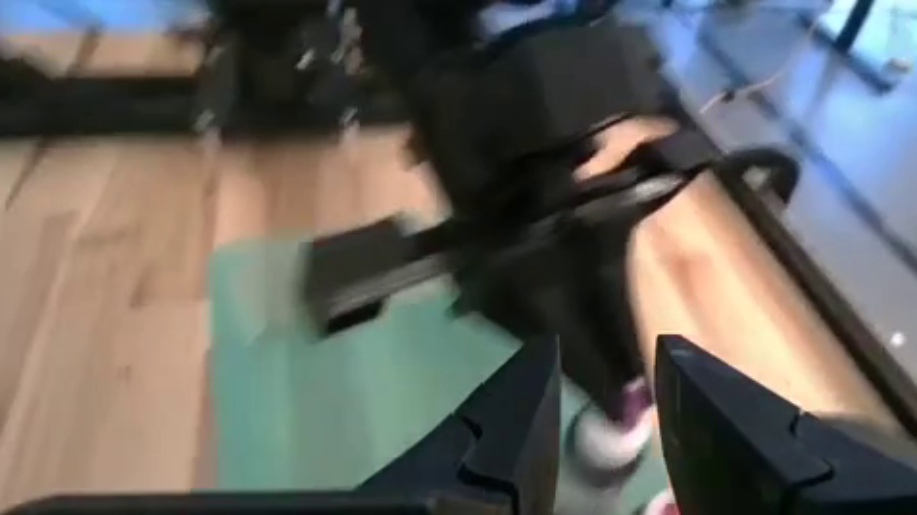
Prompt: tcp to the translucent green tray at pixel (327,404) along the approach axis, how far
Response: roughly 20.0 centimeters

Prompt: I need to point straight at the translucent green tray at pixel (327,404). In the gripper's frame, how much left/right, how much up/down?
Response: left 13.7 centimeters / down 14.6 centimeters

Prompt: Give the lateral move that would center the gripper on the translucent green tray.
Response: left 13.7 centimeters

